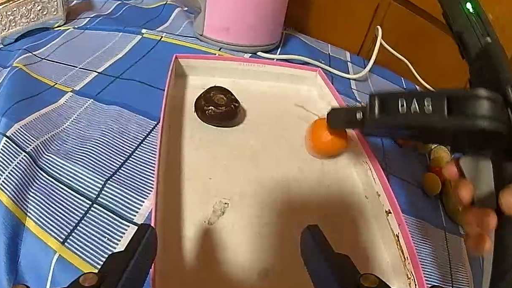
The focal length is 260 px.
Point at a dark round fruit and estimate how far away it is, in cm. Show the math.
Pixel: (218, 106)
Opposite edges: (203, 122), (235, 96)
Size in pixels = sqrt((235 - 203)^2 + (122 - 96)^2) = 41 px
True size ≈ 3.9 cm
Depth = focal length * true size / size in pixels = 260 * 3.9 / 41 = 24.7 cm
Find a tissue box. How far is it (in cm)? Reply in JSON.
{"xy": [30, 9], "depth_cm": 33.6}
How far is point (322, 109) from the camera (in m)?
0.293
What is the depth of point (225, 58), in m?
0.290
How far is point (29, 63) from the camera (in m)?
0.297
